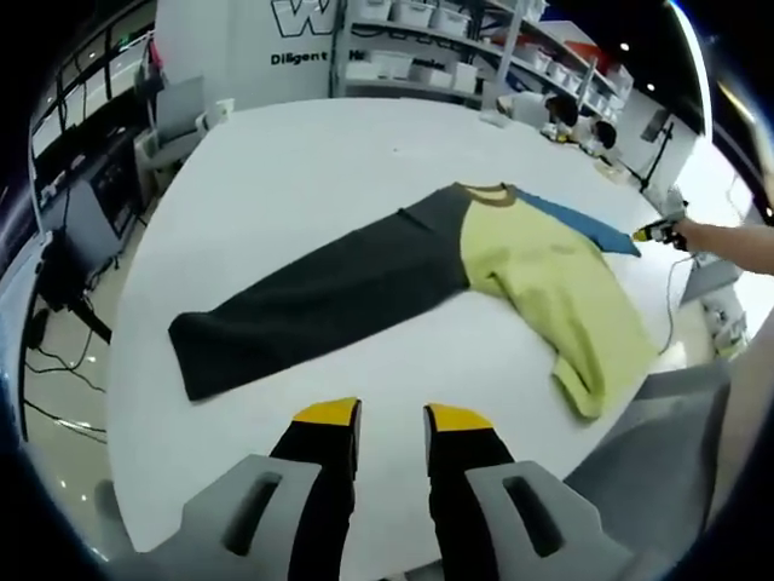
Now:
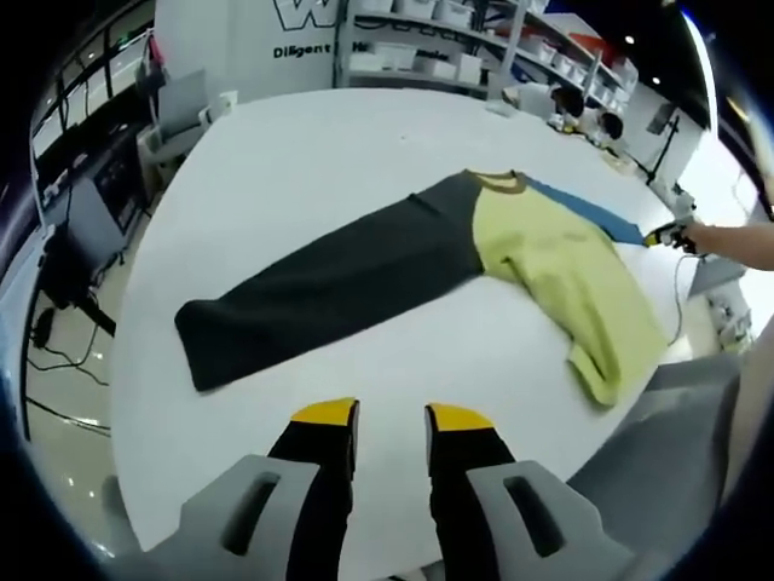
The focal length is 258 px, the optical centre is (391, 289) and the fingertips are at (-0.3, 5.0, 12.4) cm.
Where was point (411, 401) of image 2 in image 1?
[407, 406]
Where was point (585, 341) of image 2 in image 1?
[570, 355]
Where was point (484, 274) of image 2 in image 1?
[470, 289]
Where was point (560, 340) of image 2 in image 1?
[546, 353]
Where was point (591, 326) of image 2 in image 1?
[576, 340]
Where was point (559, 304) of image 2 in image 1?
[544, 319]
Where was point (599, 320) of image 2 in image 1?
[584, 334]
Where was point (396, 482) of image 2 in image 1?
[395, 484]
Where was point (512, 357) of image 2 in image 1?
[496, 371]
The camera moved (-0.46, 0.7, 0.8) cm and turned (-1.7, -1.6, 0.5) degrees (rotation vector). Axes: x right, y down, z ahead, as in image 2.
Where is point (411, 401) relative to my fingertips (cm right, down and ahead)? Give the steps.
In image 1: (407, 406)
Lens distortion: small
Corrected for the turn = (407, 406) rotated by (1.7, 1.6, -0.5) degrees = (415, 397)
Shift in x = 415 - 411 = 4 px, too small to triangulate
Depth ≈ 18.6 cm
Right of the camera ≈ 1.5 cm
Down from the camera ≈ 8.6 cm
From the fingertips = (right, down, depth) - fingertips = (1.5, 8.6, 18.6) - (-0.3, 5.0, 12.4) = (1.8, 3.6, 6.2) cm
Would closing now pinch that exact spot? no
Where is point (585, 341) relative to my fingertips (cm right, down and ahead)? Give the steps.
In image 1: (570, 355)
Lens distortion: too large to triangulate
Depth ≈ 21.7 cm
Right of the camera ≈ 21.1 cm
Down from the camera ≈ 5.6 cm
From the fingertips = (right, down, depth) - fingertips = (21.1, 5.6, 21.7) - (-0.3, 5.0, 12.4) = (21.4, 0.6, 9.3) cm
Would closing now pinch that exact spot? no
